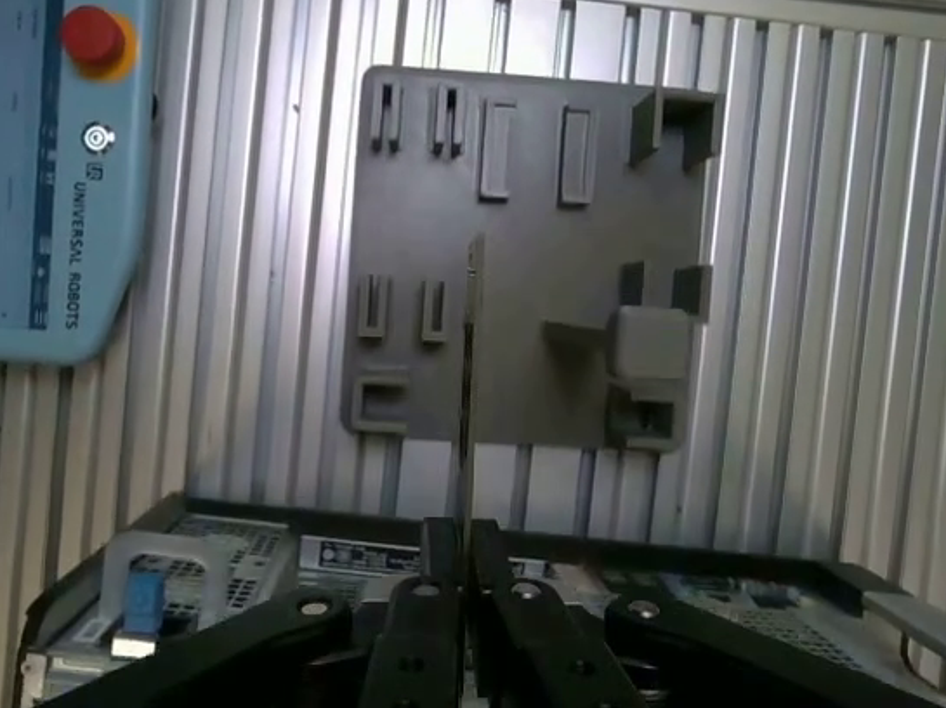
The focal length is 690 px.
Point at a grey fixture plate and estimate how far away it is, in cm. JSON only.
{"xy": [577, 176], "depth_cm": 39.6}
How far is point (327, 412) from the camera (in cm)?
41.1
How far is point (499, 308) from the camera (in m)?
0.404
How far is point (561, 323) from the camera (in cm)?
36.4
